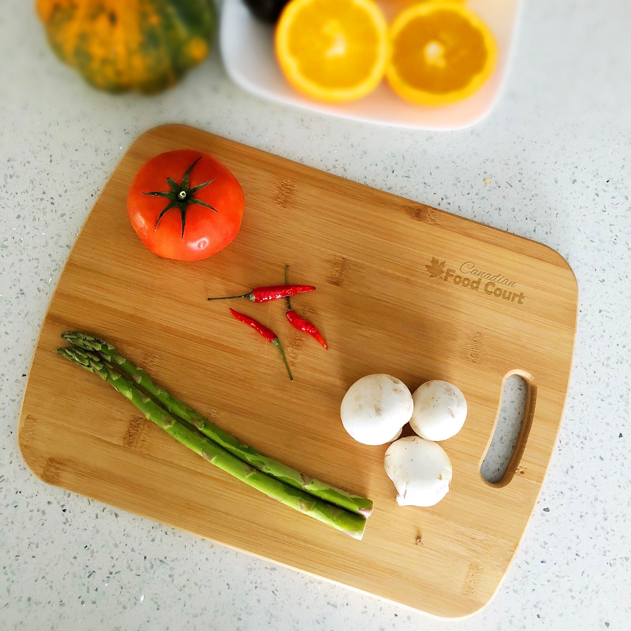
<question>I need the width of the white button mushroom at pixel (376, 409). Give it in cm. Roughly is fine.</question>
<answer>5</answer>
<question>How long is the red chili pepper at pixel (270, 292), as best you can tell? Give it in cm. Roughly is fine.</question>
<answer>7</answer>
<question>Do you know how wide the cutting board handle hole is? Give it in cm. Roughly is fine.</question>
<answer>2</answer>
<question>What's the range from the camera to the red tomato? Give it in cm. Roughly is fine.</question>
<answer>43</answer>
<question>Roughly how long would you say the green asparagus spear at pixel (216, 451) is? Give it in cm. Roughly is fine.</question>
<answer>23</answer>
<question>Width of the red tomato please. Give it in cm. Roughly is fine.</question>
<answer>7</answer>
<question>distance camera the white button mushroom at pixel (376, 409)
Give it in cm. Roughly is fine.</question>
<answer>46</answer>
<question>What would the cutting board handle hole measure tip to tip? Give it in cm. Roughly is fine.</question>
<answer>8</answer>
